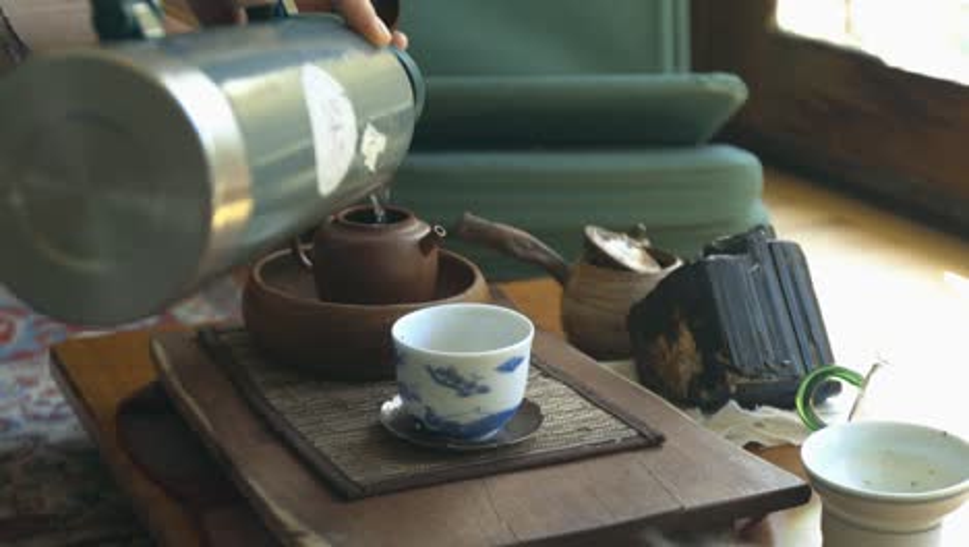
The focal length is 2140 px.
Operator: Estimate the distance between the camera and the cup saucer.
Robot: ~1.14 m.
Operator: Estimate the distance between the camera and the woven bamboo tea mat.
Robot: ~1.12 m.
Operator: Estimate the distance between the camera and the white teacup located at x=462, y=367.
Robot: ~1.12 m.
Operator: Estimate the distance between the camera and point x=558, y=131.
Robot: ~1.93 m.
